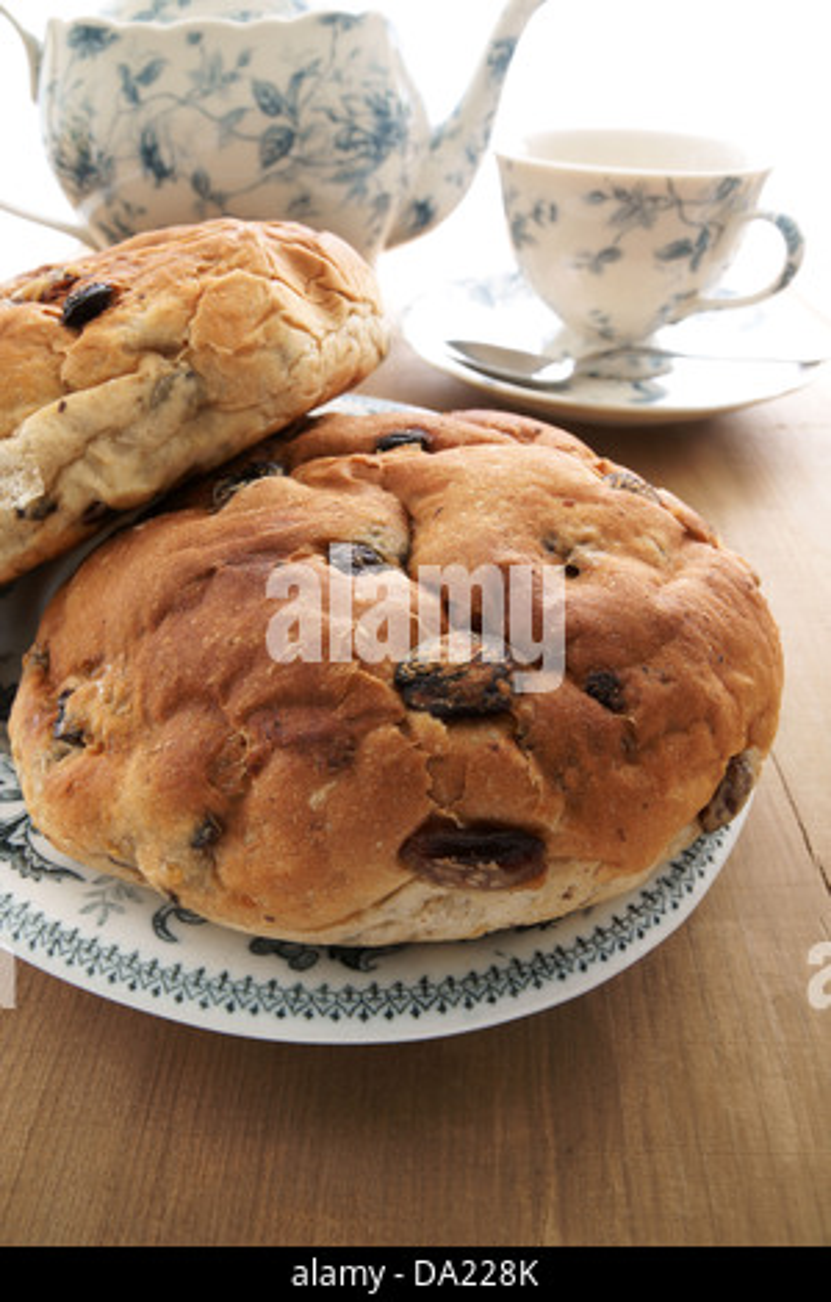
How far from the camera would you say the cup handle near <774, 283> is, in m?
about 0.516m
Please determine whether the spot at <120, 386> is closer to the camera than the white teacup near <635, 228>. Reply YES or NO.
YES
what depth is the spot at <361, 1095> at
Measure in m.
about 0.296m
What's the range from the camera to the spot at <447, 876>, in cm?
about 28.1cm
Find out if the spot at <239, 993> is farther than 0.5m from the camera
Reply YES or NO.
NO
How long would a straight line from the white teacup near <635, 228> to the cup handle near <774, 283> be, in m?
about 0.062m
